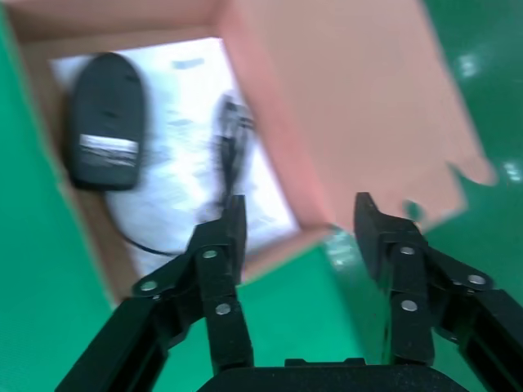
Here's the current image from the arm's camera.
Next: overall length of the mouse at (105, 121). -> Roughly 118 mm
